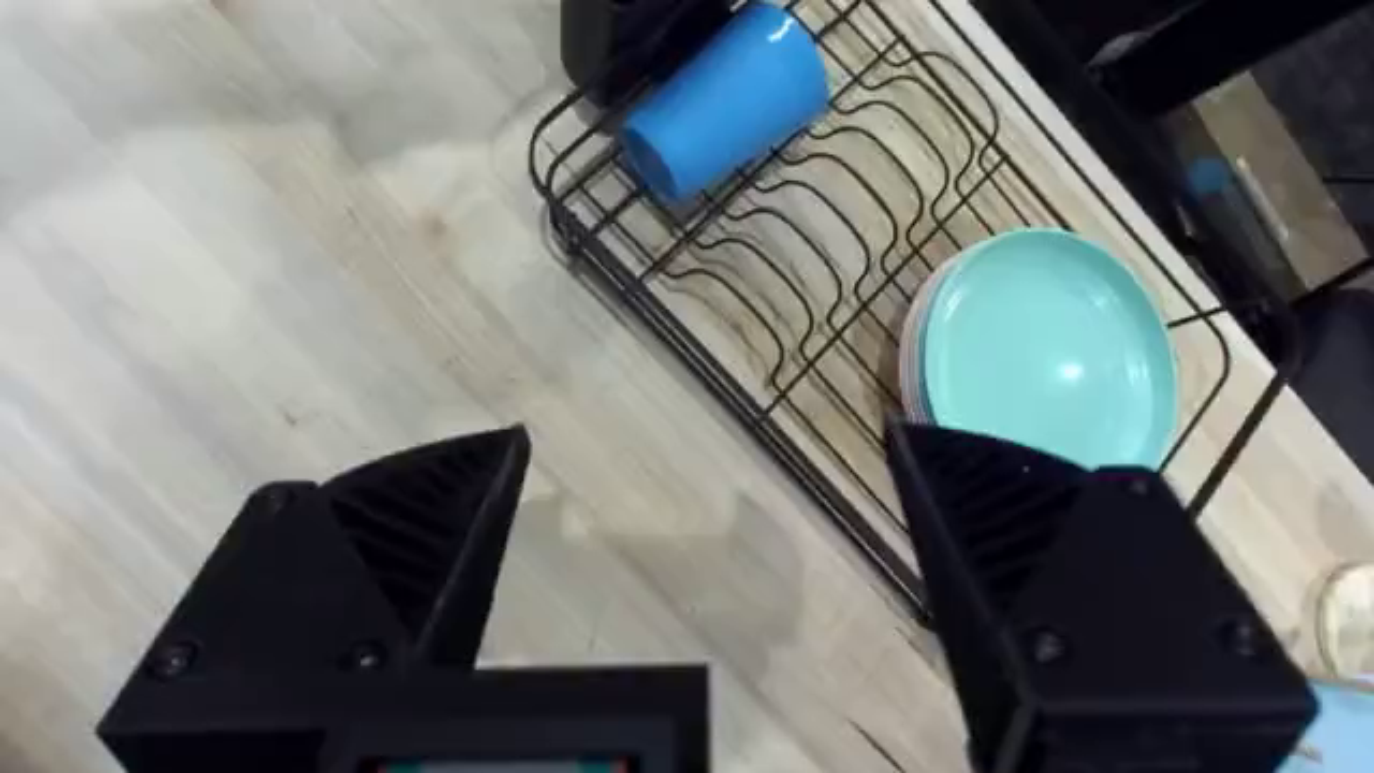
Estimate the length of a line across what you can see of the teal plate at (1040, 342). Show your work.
True size: about 17.4 cm
Edges: (911, 303), (1175, 374)
Size in pixels = sqrt((1175 - 911)^2 + (374 - 303)^2) = 273 px
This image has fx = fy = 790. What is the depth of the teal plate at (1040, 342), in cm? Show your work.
Distance = focal length * true size / size in pixels = 790 * 17.4 / 273 = 50.4 cm
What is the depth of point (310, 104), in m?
0.439
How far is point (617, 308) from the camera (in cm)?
46.8
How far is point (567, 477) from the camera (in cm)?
44.6
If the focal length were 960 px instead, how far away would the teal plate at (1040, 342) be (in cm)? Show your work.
Distance = focal length * true size / size in pixels = 960 * 17.4 / 273 = 61.2 cm
